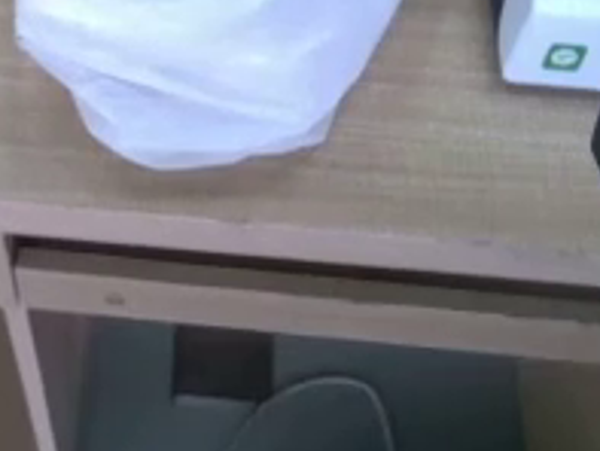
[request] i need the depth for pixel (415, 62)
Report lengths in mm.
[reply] 515 millimetres
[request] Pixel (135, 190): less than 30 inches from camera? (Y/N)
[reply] Y
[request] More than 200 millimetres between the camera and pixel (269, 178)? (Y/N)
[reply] Y
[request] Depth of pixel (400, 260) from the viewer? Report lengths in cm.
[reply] 47.3 centimetres
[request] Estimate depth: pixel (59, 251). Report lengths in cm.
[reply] 52.7 centimetres
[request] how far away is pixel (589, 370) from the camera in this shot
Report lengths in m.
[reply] 1.040 metres
